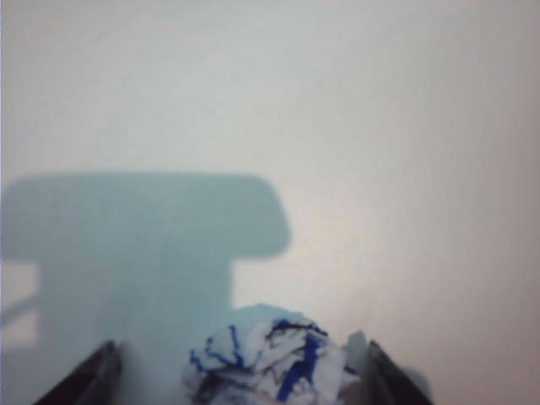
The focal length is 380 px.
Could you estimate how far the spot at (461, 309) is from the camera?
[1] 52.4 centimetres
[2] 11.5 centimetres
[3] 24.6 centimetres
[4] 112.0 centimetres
2
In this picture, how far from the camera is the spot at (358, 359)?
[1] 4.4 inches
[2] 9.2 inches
1
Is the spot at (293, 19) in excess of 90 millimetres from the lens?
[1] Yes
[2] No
1
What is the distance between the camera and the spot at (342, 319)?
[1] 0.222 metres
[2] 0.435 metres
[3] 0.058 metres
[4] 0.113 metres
4
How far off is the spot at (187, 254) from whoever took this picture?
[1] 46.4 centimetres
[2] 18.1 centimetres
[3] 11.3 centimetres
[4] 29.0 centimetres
3
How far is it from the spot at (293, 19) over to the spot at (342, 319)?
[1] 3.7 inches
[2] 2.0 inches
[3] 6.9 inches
1
